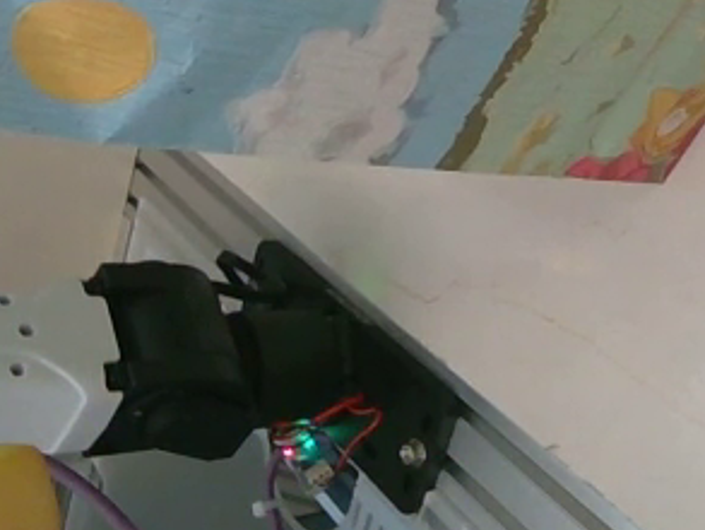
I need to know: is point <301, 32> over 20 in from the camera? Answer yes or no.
No
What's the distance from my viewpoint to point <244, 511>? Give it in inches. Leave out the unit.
25.5
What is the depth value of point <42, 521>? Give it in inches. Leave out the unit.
4.1
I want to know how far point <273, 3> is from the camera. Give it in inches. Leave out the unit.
8.6
